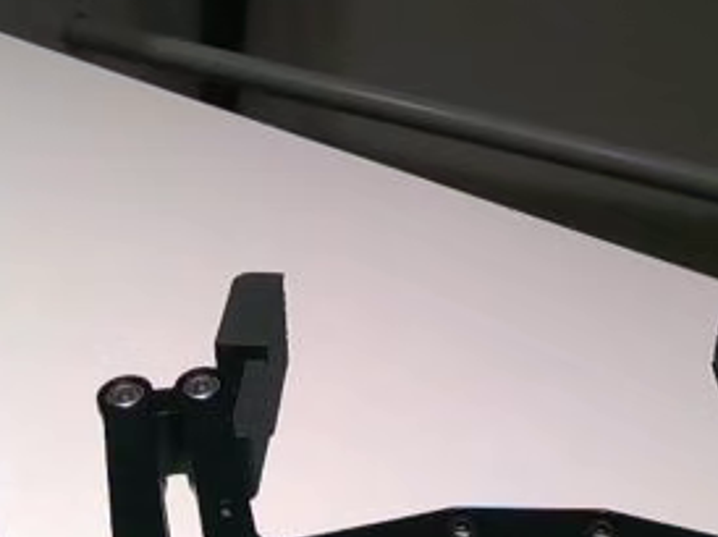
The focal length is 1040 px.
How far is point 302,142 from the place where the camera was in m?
0.453

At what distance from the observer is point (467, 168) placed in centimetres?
95.1

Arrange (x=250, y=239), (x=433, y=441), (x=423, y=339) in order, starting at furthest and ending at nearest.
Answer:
(x=250, y=239), (x=423, y=339), (x=433, y=441)

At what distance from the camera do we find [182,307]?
36.0 cm

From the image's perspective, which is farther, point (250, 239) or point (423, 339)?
point (250, 239)

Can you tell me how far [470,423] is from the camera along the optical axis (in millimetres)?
328

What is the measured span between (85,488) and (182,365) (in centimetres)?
5.4

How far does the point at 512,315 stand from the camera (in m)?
0.372

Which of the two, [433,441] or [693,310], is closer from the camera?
[433,441]

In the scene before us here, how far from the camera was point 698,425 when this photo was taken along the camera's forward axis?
0.335 metres

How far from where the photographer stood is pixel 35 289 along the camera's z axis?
0.361 meters

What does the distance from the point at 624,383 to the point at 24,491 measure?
0.622 ft

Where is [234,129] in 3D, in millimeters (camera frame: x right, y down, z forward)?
(-54, -62, 457)

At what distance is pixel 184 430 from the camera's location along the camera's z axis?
5.96 inches

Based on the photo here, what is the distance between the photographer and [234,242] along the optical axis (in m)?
0.393

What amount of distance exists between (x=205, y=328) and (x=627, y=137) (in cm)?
63.1

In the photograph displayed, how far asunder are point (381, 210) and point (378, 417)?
0.373ft

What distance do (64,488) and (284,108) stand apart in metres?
0.746

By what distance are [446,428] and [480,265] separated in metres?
0.086

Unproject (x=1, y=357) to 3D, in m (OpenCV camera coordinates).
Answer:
(-0.111, 0.027, 0.335)

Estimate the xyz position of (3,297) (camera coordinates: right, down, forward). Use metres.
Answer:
(-0.118, 0.009, 0.358)

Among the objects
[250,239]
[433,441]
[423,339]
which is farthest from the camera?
[250,239]
